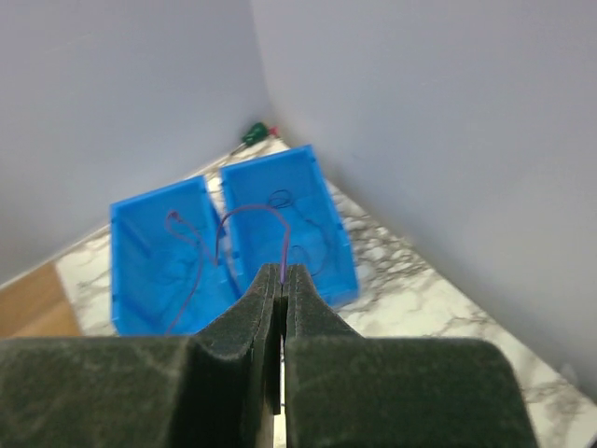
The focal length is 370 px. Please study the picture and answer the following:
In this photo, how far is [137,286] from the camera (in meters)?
0.533

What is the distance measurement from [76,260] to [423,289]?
59.3cm

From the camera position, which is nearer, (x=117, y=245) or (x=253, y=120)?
(x=117, y=245)

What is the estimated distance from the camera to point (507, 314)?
19.72 inches

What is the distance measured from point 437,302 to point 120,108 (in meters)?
0.577

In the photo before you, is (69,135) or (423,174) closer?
(423,174)

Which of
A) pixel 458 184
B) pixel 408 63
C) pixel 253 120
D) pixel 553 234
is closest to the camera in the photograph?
pixel 553 234

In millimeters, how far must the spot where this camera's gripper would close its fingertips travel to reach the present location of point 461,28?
317

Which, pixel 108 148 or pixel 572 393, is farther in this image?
pixel 108 148

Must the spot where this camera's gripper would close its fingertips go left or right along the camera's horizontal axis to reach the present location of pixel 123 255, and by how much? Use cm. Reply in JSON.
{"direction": "left", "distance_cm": 24.7}

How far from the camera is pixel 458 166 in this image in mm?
434

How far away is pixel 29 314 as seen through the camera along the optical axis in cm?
58.0

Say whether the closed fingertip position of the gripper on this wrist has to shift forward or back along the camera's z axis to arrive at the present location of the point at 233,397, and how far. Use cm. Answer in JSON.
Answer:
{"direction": "back", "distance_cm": 9.9}

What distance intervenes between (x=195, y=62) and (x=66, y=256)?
0.415 metres

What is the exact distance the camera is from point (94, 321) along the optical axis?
0.572 meters

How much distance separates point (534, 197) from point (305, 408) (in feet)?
1.376

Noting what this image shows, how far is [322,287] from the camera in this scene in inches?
21.88

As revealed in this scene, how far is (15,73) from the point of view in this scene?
48.2cm

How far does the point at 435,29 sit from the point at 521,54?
0.091 meters

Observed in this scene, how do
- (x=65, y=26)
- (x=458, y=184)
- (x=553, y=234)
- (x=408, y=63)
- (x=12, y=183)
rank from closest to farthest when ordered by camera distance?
(x=553, y=234), (x=408, y=63), (x=458, y=184), (x=65, y=26), (x=12, y=183)

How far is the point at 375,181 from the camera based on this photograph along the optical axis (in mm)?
600

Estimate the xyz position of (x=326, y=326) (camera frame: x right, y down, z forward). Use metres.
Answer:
(0.006, 0.023, 0.084)

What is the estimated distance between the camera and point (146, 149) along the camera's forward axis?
66.1 centimetres

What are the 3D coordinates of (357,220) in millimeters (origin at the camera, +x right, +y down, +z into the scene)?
(97, -9, 626)

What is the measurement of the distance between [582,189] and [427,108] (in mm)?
177

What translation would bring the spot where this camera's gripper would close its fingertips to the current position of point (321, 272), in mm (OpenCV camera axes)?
(38, 52, 423)

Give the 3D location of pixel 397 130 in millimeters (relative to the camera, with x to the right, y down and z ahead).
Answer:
(129, -127, 487)
